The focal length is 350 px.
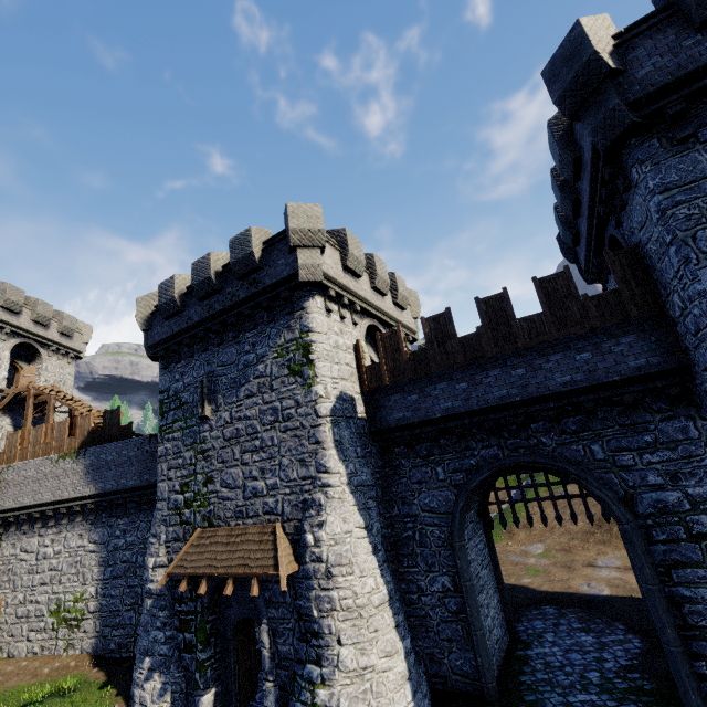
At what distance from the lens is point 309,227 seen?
13227 mm

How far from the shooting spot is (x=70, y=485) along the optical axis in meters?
19.7

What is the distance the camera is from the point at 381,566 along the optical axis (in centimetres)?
1106

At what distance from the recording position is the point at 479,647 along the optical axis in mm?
10945

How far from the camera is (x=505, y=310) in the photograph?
39.2 feet

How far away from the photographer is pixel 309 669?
32.6 feet

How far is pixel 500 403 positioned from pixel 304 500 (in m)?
7.23

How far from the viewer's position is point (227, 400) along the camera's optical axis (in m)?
14.6

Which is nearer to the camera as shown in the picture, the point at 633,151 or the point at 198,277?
the point at 633,151

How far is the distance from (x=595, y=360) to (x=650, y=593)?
623cm

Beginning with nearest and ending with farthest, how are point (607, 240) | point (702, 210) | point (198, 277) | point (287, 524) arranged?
point (702, 210) < point (287, 524) < point (607, 240) < point (198, 277)

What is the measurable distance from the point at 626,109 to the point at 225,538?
17.3 meters

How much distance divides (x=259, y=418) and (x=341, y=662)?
778cm

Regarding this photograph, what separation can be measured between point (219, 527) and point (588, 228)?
1794cm

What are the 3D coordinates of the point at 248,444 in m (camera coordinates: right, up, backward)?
(-4.02, -3.48, -13.48)

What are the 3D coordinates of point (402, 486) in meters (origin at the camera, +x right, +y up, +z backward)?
(1.86, -5.05, -13.40)

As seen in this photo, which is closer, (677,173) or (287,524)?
(677,173)

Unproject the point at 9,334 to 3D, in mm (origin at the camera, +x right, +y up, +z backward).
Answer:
(-25446, 1430, -26141)

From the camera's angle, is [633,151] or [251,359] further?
[251,359]

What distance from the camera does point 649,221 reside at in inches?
353

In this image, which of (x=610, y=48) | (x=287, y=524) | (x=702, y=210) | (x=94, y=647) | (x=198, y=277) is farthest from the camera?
(x=94, y=647)

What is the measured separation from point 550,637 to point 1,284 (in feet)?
126

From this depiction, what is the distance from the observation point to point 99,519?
62.8 feet
